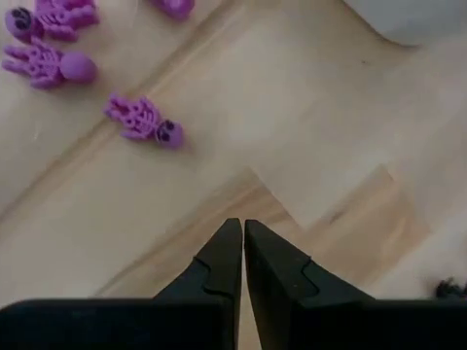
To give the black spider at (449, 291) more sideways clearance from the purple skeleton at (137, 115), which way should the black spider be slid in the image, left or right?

right

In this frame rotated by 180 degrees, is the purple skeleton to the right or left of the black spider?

right

